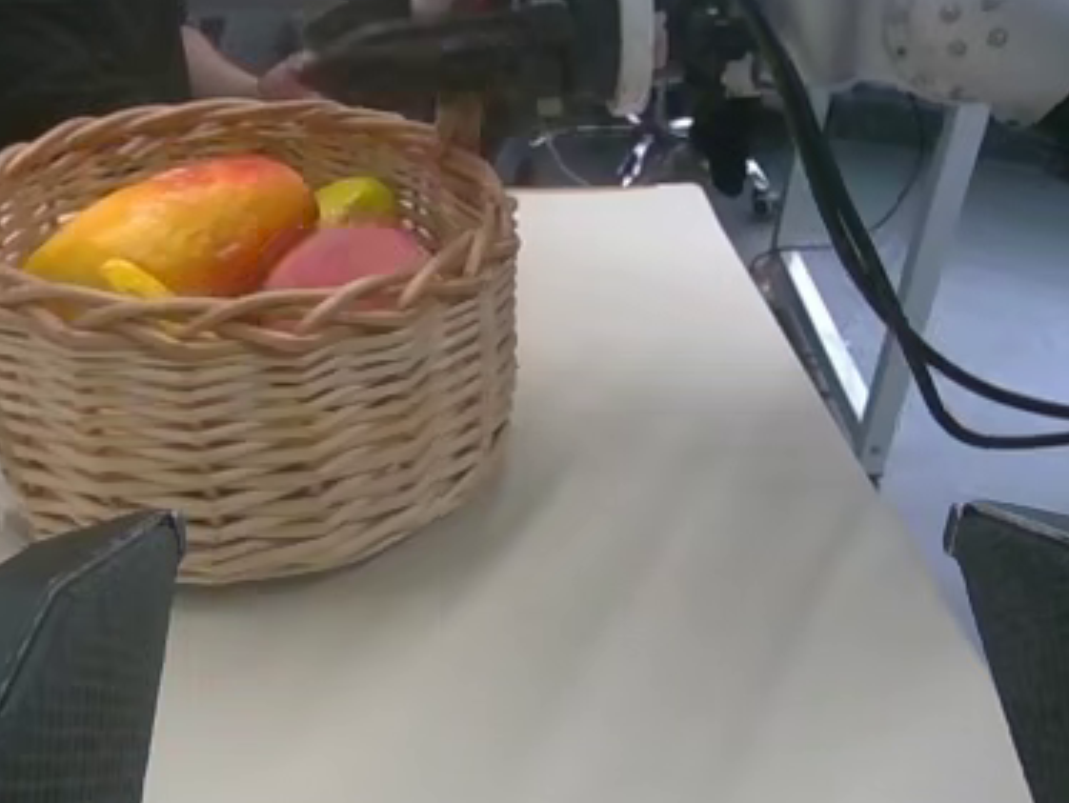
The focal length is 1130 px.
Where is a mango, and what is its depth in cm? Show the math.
Pixel: (195, 230)
Opposite edges: (67, 225), (312, 225)
Size in the image = 312 - 67 = 245 px
Real size ≈ 8.3 cm
Depth = focal length * real size / size in the image = 1130 * 8.3 / 245 = 38.3 cm
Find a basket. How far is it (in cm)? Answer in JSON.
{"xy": [310, 427], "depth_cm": 31.9}
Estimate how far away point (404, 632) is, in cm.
34.6
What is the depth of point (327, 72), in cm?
36.6
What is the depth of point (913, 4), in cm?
33.6
